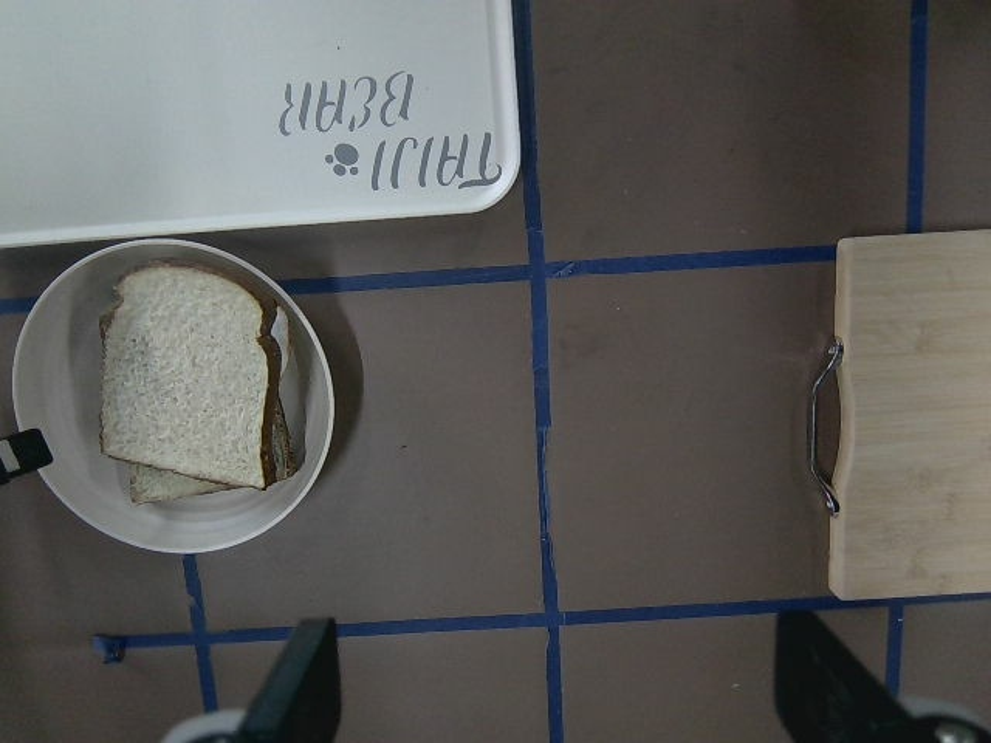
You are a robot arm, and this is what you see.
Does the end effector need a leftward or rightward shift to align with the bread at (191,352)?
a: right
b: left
b

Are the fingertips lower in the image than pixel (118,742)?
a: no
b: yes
a

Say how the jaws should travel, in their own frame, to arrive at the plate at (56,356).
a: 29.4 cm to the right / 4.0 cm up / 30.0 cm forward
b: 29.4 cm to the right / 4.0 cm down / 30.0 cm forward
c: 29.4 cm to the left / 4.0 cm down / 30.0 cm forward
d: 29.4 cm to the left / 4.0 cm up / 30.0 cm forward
d

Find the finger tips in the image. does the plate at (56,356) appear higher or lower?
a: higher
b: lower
a

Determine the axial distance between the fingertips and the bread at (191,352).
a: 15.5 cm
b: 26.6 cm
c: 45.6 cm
b

